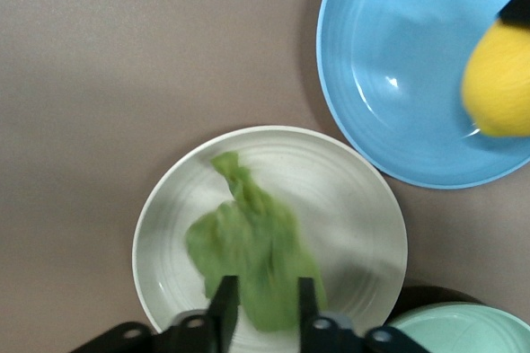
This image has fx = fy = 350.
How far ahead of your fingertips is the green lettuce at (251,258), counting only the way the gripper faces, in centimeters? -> 7.2 cm
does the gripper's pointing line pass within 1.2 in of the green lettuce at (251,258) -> Yes
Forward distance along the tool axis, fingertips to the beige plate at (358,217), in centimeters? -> 10.0 cm
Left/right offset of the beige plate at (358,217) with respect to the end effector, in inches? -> Right by 2.5 in
